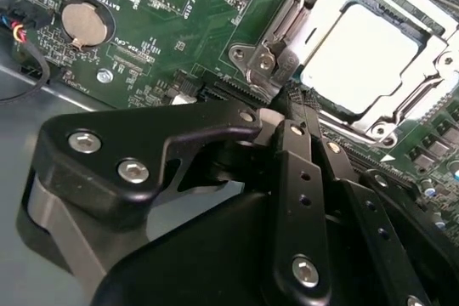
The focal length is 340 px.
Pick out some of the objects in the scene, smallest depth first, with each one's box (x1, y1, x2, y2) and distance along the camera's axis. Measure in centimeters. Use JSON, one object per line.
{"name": "silver screw", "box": [292, 258, 319, 288], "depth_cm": 6.3}
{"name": "silver screw", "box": [117, 160, 150, 184], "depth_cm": 7.0}
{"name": "silver screw", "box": [68, 132, 101, 154], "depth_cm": 7.0}
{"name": "silver screw", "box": [96, 68, 114, 83], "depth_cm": 16.9}
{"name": "cylindrical capacitor", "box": [420, 178, 436, 198], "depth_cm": 19.4}

